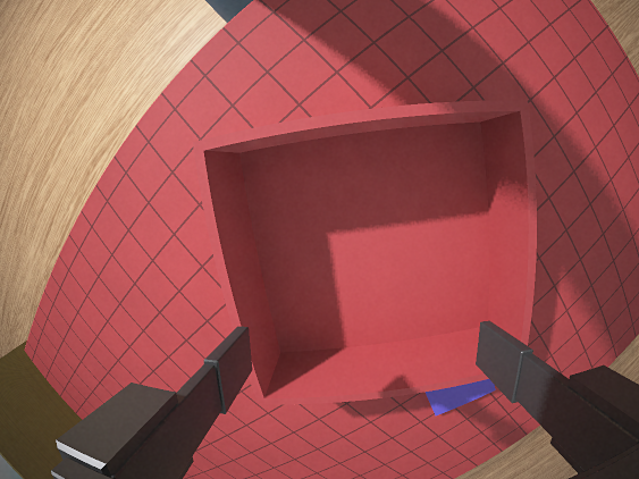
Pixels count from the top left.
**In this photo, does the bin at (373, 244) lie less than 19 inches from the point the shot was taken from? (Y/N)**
Y

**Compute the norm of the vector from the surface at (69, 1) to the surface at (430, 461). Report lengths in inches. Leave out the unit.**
82.5

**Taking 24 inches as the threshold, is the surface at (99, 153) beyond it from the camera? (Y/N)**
Y

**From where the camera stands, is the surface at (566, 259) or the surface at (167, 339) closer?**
surface at (566, 259)

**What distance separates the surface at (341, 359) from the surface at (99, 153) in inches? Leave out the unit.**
52.4

